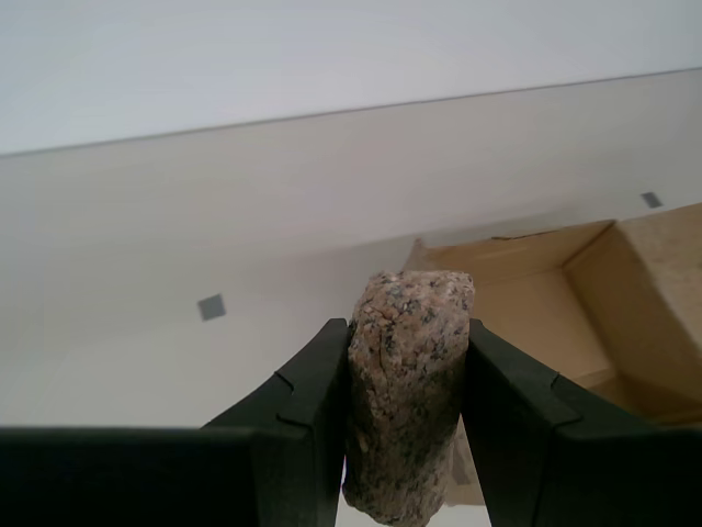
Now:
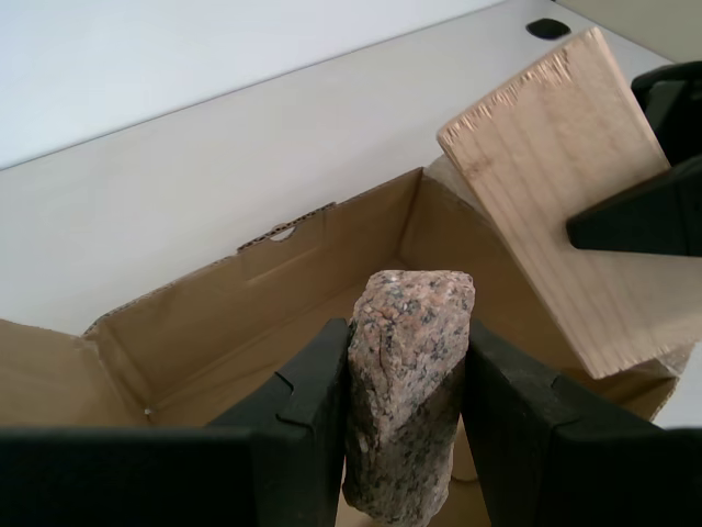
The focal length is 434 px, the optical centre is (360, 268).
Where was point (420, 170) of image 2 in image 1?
[613, 221]
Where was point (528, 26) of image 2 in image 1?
out of view
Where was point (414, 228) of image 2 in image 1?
[585, 256]
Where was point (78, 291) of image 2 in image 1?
[349, 217]
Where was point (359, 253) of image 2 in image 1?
[542, 259]
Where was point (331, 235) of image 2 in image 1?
[537, 244]
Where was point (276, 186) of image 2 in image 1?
[485, 185]
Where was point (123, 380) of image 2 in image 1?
hidden
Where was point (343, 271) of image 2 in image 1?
[526, 267]
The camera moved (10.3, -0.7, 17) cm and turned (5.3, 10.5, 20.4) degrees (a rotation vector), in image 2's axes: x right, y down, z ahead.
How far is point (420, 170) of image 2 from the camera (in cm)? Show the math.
Match in image 1: (613, 221)
Lens distortion: small
With the camera's turn undone = (613, 221) rotated by (-5.3, -10.5, -20.4) degrees = (493, 199)
Parallax in x = 493 - 420 = 73 px
Pixels from centre = 493 - 360 = 133 px
Depth = (focal length * move right - pixels from centre * move ahead) / parallax = (434 * 10.3 - 133 * 17) / 73 = (4470.2 - 2261) / 73 = 2209.2 / 73 = 30.3 cm
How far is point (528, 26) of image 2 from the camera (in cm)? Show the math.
Match in image 1: out of view, so can't triangulate
Estimated depth: about 72.1 cm
